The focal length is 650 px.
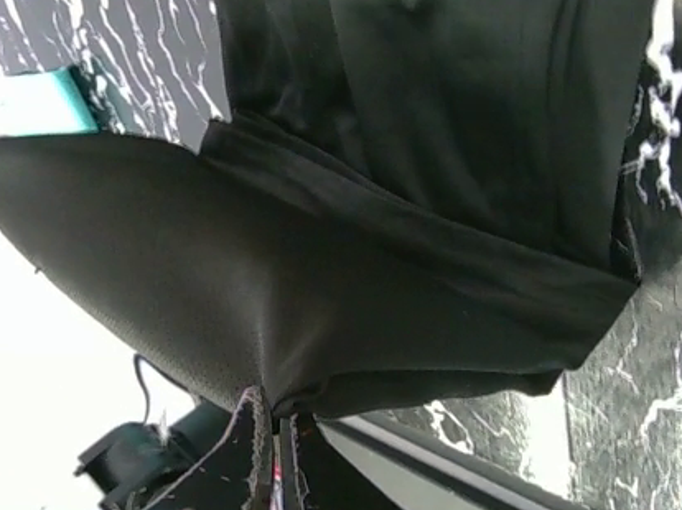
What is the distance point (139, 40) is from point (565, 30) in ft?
0.954

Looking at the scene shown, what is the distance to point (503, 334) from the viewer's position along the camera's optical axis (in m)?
0.220

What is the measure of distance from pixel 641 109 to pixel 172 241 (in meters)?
0.152

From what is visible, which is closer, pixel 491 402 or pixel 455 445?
pixel 491 402

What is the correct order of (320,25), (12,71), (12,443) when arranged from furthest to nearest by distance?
(12,443), (12,71), (320,25)

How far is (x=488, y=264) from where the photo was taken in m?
0.253

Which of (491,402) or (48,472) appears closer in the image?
(491,402)

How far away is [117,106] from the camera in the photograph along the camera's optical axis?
0.484m

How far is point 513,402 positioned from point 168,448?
328 mm

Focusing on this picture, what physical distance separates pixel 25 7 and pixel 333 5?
0.369 m

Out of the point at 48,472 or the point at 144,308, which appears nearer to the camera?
the point at 144,308

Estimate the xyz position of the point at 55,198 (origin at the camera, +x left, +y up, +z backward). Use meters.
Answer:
(0.103, 0.021, -0.228)

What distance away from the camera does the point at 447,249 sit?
0.261m

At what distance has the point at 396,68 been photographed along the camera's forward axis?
26.3cm

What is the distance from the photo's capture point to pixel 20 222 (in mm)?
236

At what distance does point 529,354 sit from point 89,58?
0.399m

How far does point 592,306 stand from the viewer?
239mm

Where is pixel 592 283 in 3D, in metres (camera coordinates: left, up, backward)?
(-0.089, -0.011, -0.238)

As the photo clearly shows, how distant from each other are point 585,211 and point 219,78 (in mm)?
219

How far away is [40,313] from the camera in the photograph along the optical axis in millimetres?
744

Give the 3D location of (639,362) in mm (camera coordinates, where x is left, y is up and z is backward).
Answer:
(-115, -42, -256)

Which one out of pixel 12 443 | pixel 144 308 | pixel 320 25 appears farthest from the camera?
pixel 12 443

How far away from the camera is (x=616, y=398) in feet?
0.892
